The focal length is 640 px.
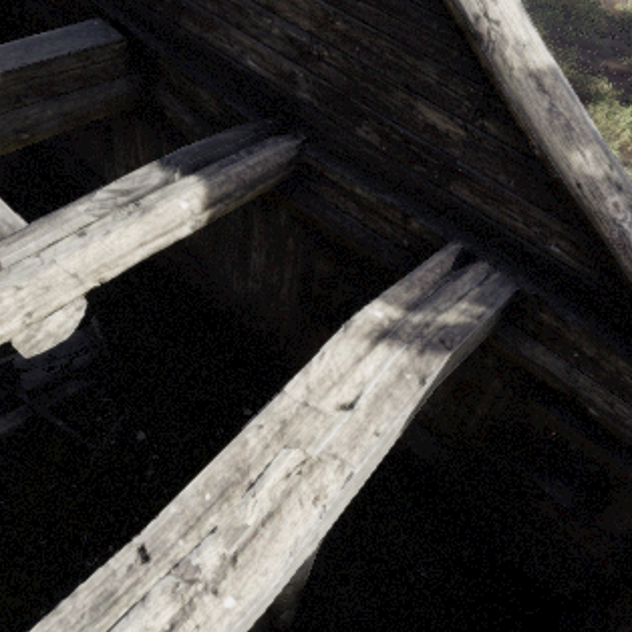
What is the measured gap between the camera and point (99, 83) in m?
5.98

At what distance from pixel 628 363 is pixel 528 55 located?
7.24ft

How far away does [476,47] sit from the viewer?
12.9ft

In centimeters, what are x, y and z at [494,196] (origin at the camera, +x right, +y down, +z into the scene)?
(131, -90, 459)

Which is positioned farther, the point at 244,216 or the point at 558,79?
the point at 244,216

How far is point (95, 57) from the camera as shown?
226 inches

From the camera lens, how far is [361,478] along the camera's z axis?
12.4ft

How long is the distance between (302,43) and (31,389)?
5.52 meters

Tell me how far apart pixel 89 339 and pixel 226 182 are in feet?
14.1

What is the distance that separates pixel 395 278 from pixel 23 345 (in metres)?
2.88

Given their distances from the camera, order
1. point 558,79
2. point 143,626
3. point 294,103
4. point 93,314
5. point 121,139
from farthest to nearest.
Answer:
1. point 93,314
2. point 121,139
3. point 294,103
4. point 558,79
5. point 143,626

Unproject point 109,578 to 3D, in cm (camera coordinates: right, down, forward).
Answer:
(-91, 113, 315)

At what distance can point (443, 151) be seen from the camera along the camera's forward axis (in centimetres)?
466

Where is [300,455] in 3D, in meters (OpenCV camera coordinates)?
(-0.07, 0.71, 3.58)

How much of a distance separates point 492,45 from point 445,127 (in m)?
0.79

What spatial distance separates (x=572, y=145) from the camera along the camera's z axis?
3903 millimetres

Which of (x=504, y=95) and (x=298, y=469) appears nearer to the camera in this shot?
(x=298, y=469)

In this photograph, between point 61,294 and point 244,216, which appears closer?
point 61,294

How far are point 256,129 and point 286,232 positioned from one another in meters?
1.31

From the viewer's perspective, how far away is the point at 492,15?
3785 millimetres

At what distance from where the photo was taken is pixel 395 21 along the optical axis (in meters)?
4.33

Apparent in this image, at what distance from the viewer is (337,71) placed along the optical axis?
4.88 metres

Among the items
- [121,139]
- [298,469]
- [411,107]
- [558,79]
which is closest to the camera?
[298,469]
